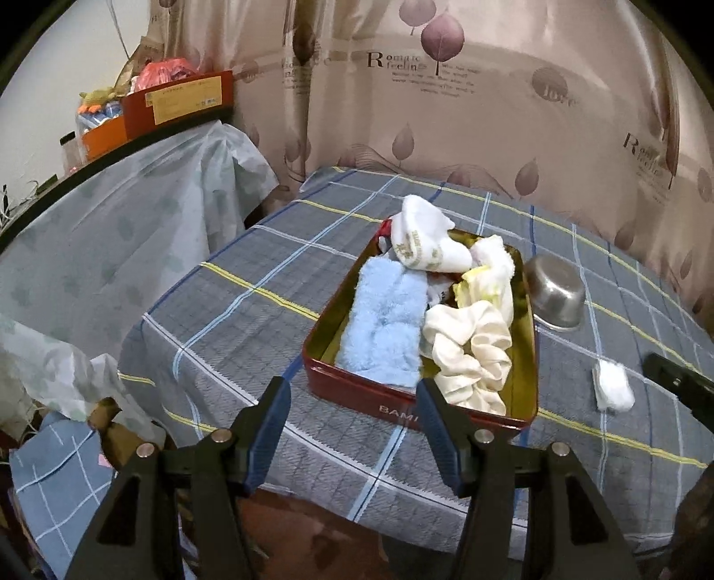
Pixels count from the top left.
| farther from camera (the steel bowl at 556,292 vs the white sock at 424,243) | steel bowl |
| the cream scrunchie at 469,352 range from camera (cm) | 20 |
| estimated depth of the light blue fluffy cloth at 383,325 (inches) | 8 |
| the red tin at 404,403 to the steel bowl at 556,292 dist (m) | 0.24 |
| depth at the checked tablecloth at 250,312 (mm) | 278 |
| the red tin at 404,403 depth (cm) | 18 |
